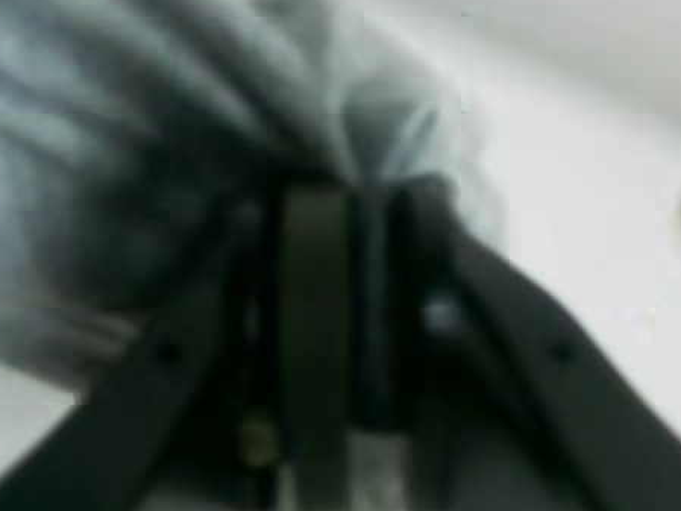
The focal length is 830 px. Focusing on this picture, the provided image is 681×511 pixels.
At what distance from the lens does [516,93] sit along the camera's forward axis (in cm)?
59.5

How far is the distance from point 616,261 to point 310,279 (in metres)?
0.470

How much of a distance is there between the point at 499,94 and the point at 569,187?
0.276 ft

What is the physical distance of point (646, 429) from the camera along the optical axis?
0.236 ft

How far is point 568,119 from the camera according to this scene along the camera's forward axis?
60.1 cm

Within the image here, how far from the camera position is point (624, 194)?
57.3 centimetres

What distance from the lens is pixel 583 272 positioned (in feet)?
1.681

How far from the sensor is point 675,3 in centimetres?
57.3

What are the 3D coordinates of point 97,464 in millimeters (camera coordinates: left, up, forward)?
(20, -17, 69)

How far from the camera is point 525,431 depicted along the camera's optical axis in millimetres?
77

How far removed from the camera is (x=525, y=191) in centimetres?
53.4

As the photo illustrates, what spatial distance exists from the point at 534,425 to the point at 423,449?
0.091 ft

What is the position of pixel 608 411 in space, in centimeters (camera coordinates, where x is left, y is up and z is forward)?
(-2.4, -1.4, 7.4)

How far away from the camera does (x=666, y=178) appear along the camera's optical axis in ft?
1.985

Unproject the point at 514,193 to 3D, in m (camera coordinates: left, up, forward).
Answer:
(-0.112, 0.040, 0.530)
